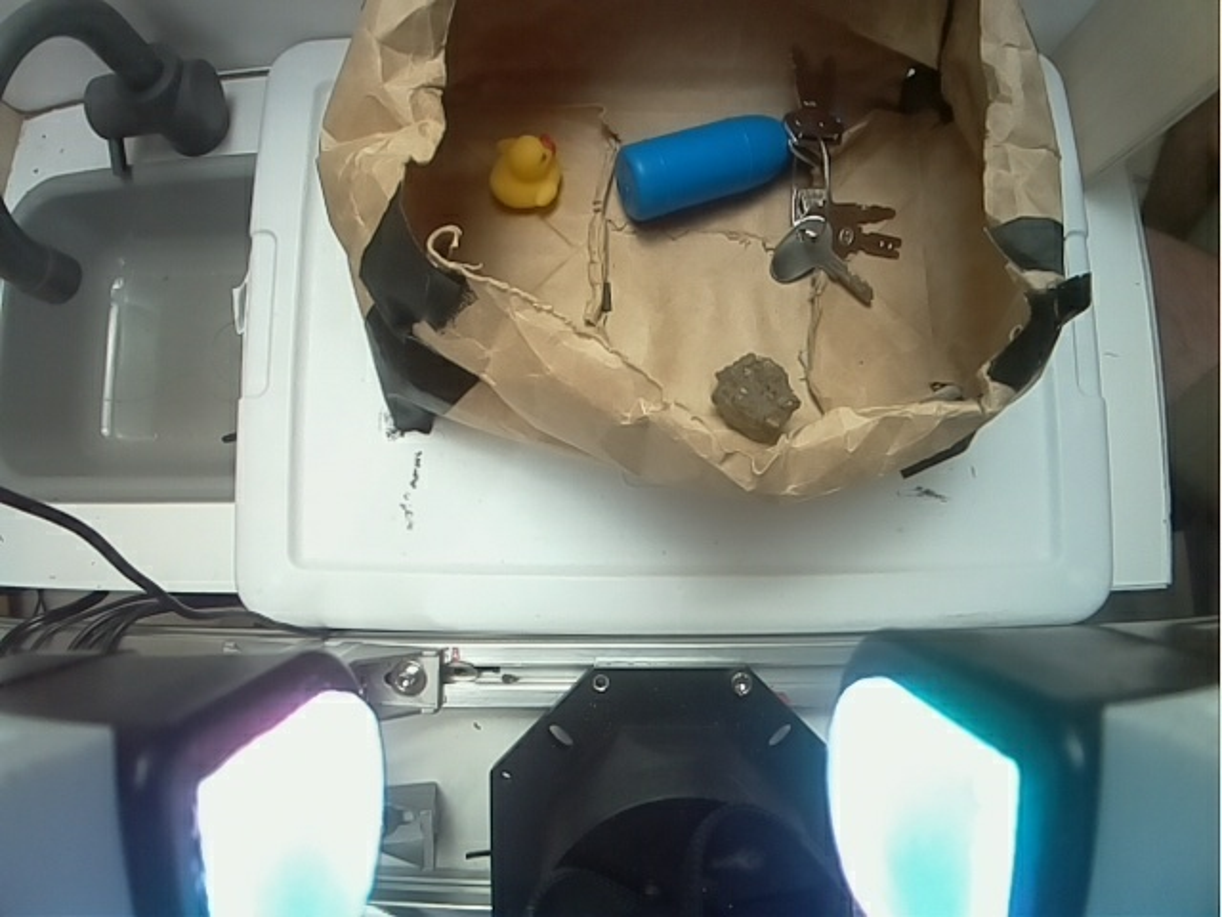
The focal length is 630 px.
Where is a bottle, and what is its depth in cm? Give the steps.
Pixel: (669, 172)
Opposite edges: (619, 187), (788, 143)
Span in the image = sqrt((788 - 619)**2 + (187 - 143)**2) = 175 px
True span ~ 7.9 cm
Distance = focal length * true span / span in the image = 630 * 7.9 / 175 = 28.4 cm
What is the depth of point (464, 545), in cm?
28.9
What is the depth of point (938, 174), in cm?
28.5
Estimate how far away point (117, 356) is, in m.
0.324
